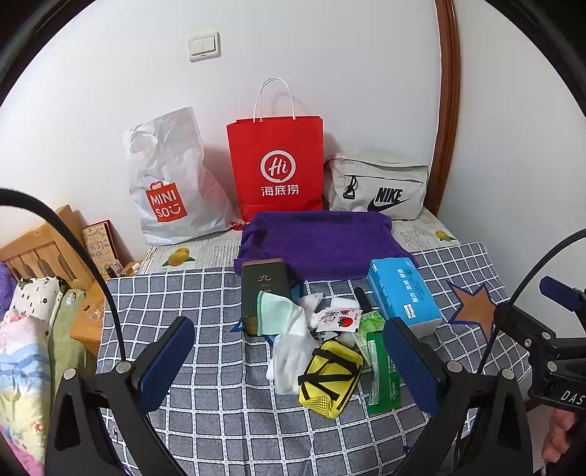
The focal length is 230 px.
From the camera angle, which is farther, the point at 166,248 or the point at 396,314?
the point at 166,248

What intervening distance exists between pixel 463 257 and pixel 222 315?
592mm

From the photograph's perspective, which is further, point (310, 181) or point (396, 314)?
point (310, 181)

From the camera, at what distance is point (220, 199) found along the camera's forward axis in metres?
0.544

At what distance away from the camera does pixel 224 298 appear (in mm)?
409

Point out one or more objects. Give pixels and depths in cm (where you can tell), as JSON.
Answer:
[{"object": "dark box", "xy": [264, 289]}, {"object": "MINISO plastic bag", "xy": [166, 183], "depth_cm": 42.0}, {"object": "grey Nike bag", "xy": [378, 187], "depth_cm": 56.2}, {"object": "mint-green cloth", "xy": [272, 312], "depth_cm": 30.8}, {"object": "wooden headboard", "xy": [40, 249]}, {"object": "yellow mesh pouch", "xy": [329, 376]}]

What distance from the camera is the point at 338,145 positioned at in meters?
0.639

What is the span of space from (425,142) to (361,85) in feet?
1.077

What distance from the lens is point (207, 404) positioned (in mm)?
258

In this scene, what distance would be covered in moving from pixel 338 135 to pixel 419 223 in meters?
0.372

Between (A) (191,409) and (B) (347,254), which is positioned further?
(B) (347,254)

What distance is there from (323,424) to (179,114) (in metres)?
0.594

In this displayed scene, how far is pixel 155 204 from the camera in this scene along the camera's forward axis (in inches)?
17.78

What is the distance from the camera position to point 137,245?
0.758 metres

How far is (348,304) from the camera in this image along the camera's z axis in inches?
14.39

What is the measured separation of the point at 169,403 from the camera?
0.818ft

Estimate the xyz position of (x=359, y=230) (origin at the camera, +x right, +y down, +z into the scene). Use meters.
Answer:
(0.184, -0.061, 0.563)

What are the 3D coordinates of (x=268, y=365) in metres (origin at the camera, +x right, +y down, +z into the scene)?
(-0.030, 0.169, 0.313)
